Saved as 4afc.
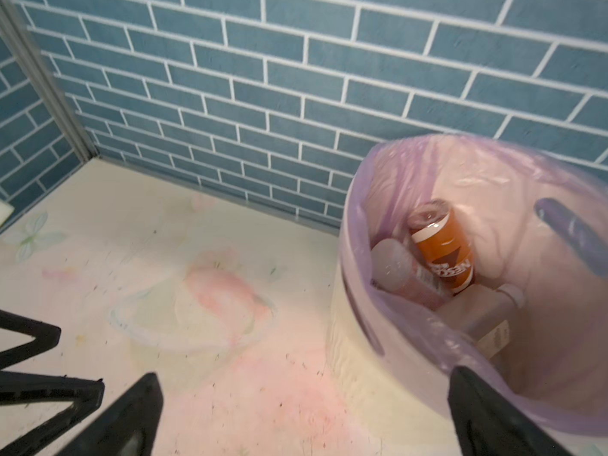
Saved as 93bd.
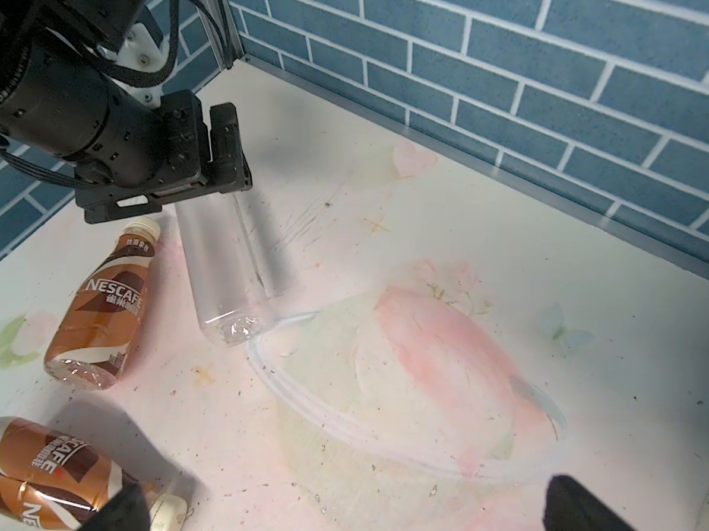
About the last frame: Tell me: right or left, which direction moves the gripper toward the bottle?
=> left
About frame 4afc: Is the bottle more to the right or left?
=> right
